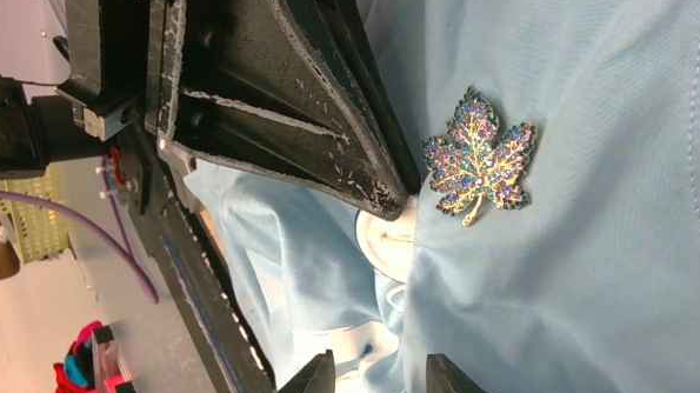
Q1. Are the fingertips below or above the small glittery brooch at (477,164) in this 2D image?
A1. In the 2D image, the fingertips are below the small glittery brooch at (477,164).

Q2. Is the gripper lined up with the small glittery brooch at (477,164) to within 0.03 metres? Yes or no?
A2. no

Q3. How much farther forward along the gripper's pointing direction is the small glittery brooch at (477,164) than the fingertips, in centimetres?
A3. The small glittery brooch at (477,164) lies ahead of the gripper tips, along the gripper axis, by 4.8 centimetres.

